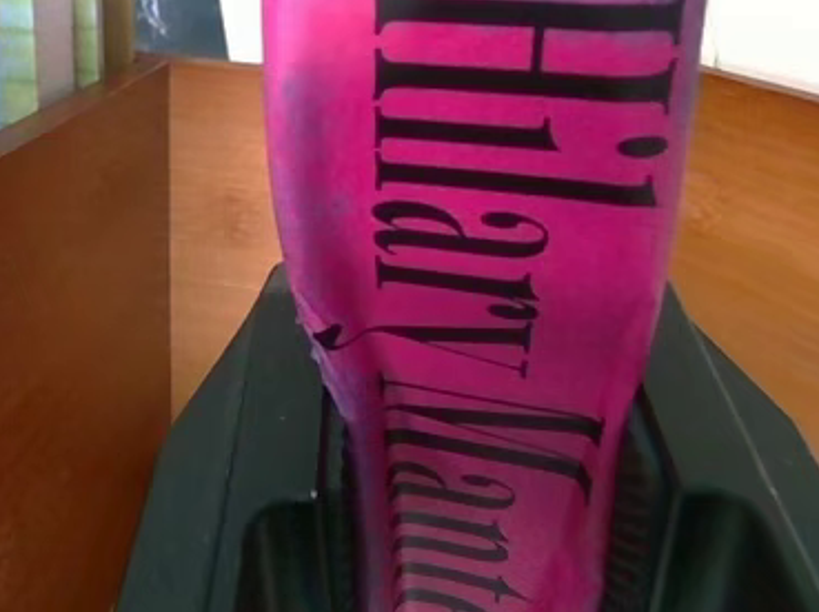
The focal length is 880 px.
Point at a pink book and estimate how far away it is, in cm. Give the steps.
Position in the image: (502, 227)
Edges: (285, 251), (669, 256)
Span in the image = sqrt((669 - 285)**2 + (256 - 251)**2) = 384 px
Physical span ~ 2.7 cm
Distance from the camera = focal length * physical span / span in the image = 880 * 2.7 / 384 = 6.2 cm
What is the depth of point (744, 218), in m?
0.308
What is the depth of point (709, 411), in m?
0.066
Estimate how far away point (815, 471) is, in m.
0.063
